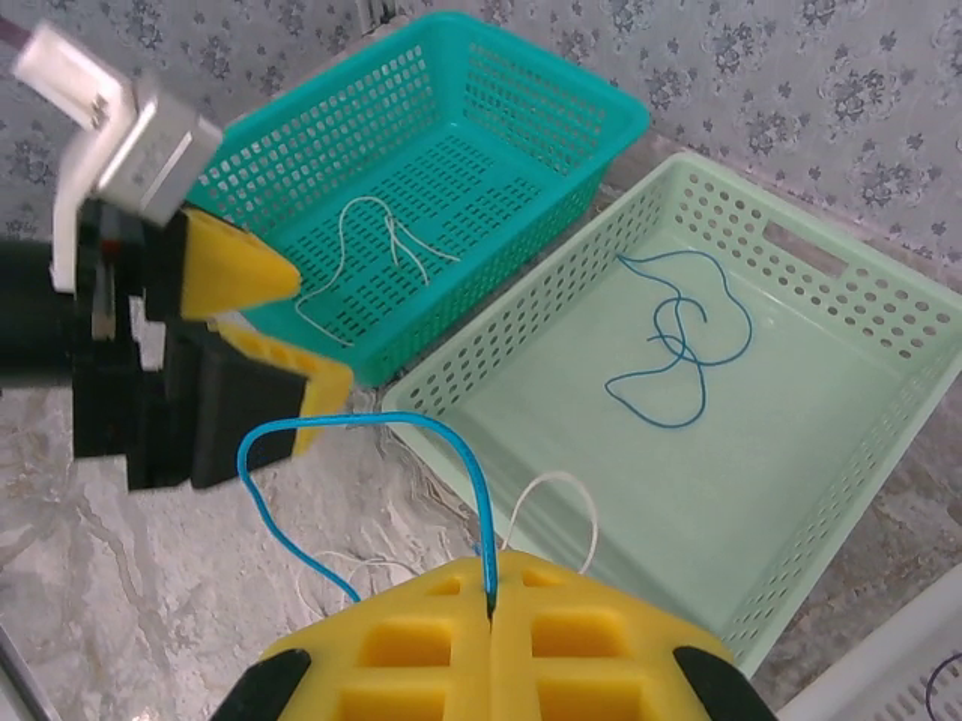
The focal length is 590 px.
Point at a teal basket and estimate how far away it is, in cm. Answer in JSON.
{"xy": [486, 138], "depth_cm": 61.6}
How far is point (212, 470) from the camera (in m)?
0.206
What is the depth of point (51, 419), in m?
0.473
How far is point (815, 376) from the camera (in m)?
0.461
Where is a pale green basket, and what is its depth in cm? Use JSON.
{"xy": [729, 511], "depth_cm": 40.9}
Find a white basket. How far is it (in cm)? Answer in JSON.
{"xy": [917, 631], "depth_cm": 27.5}
